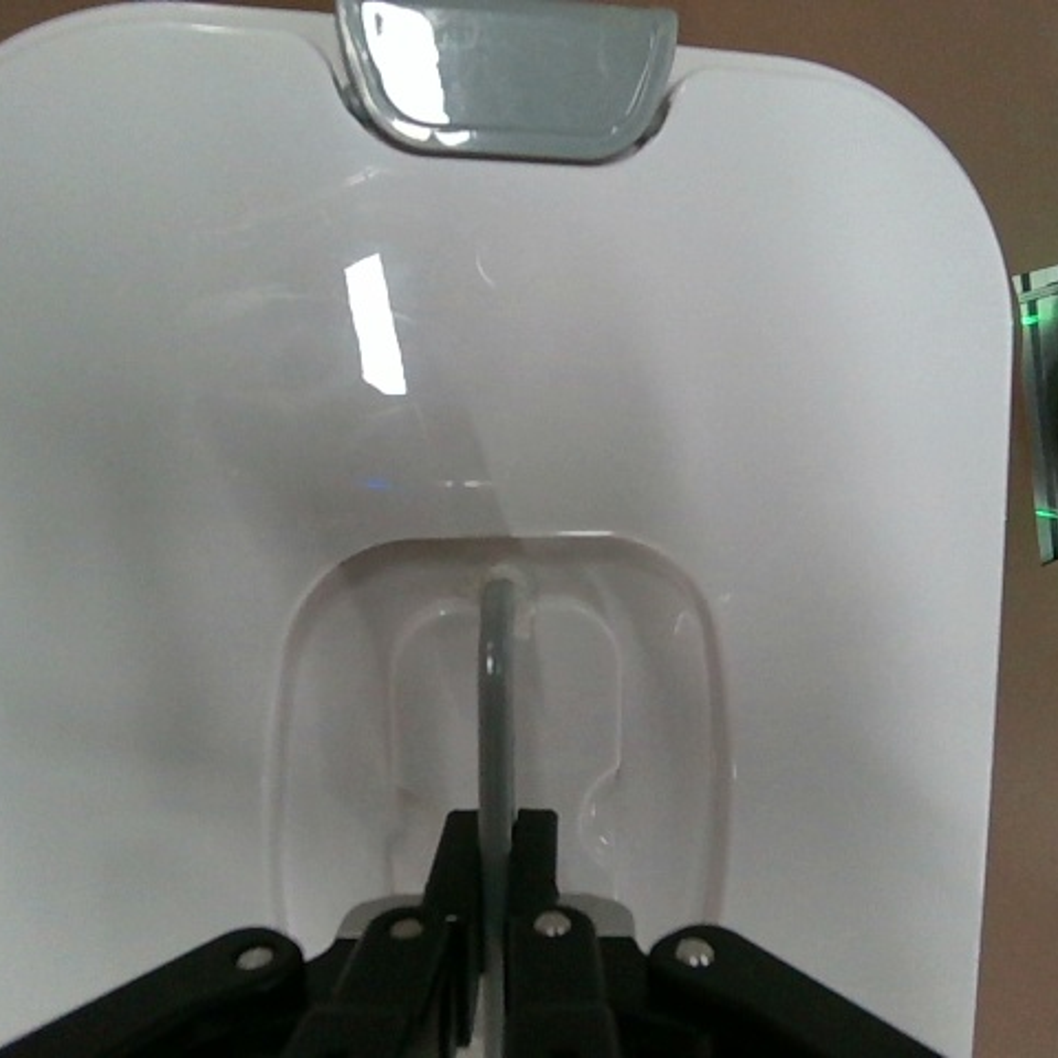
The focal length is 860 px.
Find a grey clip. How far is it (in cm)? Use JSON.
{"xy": [503, 76], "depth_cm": 17.5}
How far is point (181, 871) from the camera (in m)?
0.187
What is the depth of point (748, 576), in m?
0.204
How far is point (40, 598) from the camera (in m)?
0.174
